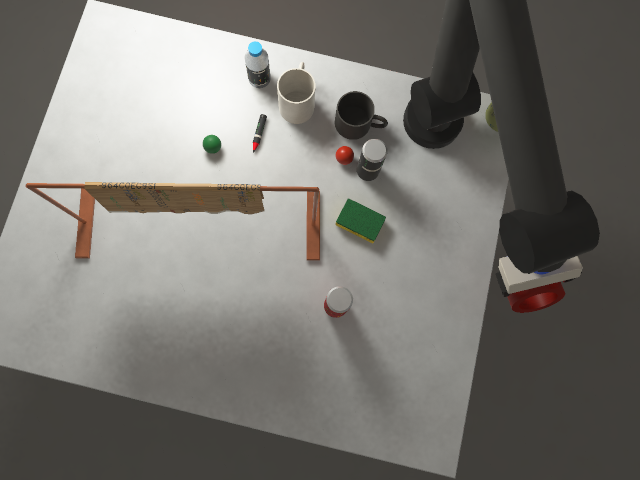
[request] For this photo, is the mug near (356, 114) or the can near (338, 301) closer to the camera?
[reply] The can
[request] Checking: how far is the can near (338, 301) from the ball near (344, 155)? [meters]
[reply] ~0.35 meters
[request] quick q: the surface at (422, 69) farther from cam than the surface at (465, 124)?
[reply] Yep
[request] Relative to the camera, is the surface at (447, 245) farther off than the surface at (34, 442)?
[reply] Nope
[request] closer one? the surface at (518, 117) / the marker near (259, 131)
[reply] The surface at (518, 117)
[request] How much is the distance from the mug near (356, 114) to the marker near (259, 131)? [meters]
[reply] ~0.23 meters
